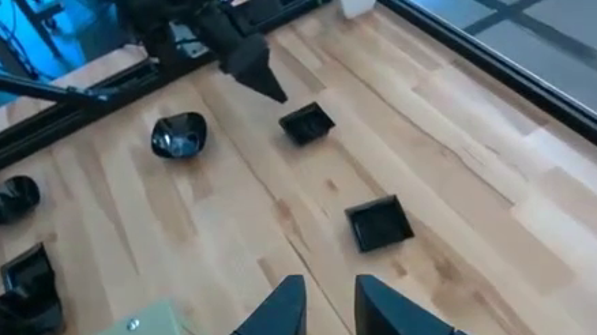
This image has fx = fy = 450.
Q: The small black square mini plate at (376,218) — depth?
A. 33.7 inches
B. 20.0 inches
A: B.
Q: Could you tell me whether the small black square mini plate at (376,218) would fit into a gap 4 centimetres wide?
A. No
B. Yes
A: A.
